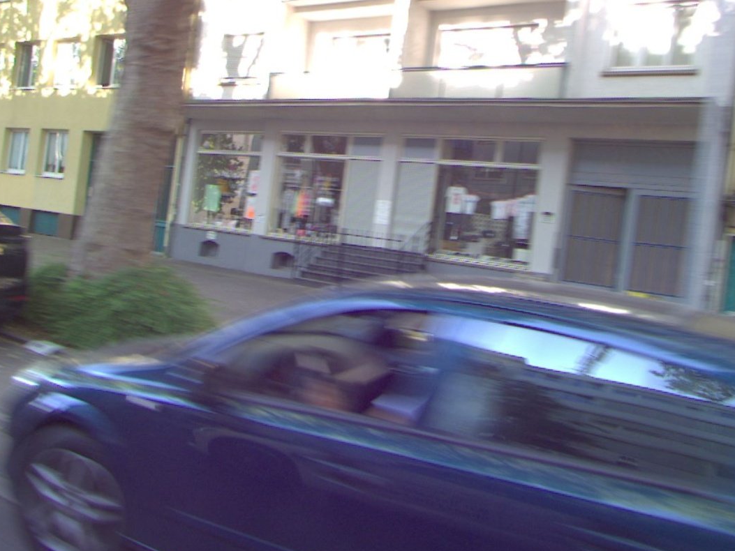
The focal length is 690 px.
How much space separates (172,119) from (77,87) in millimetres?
19859

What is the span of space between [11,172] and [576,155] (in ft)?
75.5

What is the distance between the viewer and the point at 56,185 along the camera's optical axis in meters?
25.8

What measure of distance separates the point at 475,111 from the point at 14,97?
68.7ft

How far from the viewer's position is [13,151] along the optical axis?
92.5 ft

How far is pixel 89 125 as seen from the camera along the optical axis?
24.9 m

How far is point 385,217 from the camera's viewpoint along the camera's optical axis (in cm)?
1797

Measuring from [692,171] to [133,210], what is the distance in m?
11.6

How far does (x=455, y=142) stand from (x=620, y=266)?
6449 millimetres

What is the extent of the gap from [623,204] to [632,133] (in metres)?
1.56

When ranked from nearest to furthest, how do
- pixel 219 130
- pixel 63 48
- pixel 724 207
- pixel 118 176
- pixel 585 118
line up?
1. pixel 118 176
2. pixel 724 207
3. pixel 585 118
4. pixel 219 130
5. pixel 63 48

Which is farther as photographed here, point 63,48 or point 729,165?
point 63,48

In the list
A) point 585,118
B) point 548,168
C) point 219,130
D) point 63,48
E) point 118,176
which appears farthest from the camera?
point 63,48

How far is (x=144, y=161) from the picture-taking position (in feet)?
25.9

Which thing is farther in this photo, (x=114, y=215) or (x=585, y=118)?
(x=585, y=118)

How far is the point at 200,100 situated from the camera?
870 inches

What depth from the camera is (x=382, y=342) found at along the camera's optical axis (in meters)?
3.88

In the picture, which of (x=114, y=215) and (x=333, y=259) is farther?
(x=333, y=259)

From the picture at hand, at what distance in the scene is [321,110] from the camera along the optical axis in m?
17.8

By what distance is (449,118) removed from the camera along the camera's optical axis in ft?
54.3

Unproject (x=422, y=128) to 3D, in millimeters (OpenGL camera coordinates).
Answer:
(1401, 3604, -17445)

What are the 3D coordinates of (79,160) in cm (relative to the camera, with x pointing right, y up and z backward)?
(-1060, 409, -2518)

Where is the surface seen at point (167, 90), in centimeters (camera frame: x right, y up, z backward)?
(-235, 209, -799)
